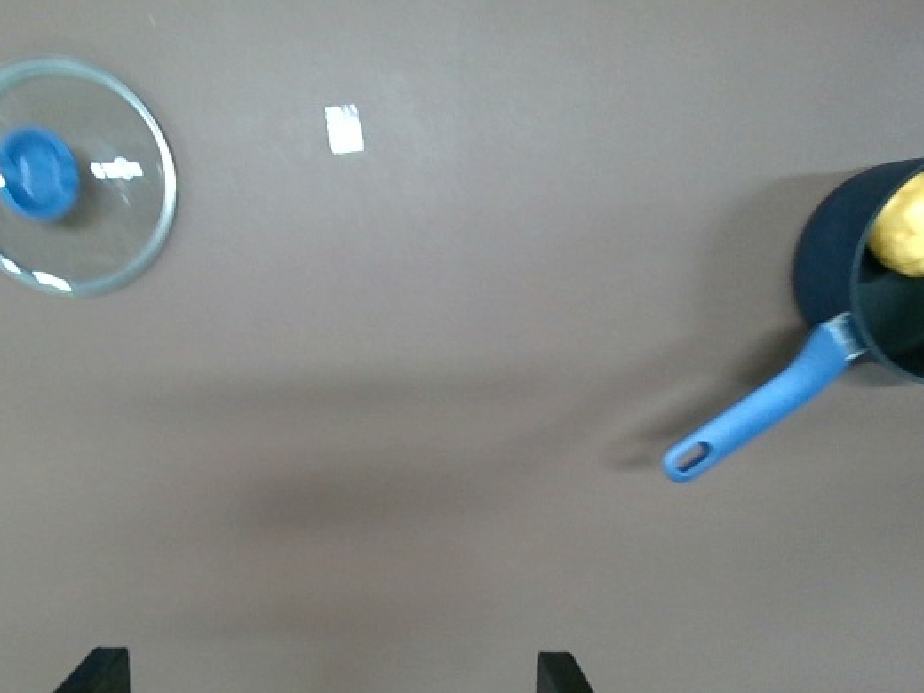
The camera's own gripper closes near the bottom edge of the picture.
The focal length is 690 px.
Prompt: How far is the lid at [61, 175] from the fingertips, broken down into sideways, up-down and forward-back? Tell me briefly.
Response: Approximately 214 mm left, 194 mm up and 333 mm forward.

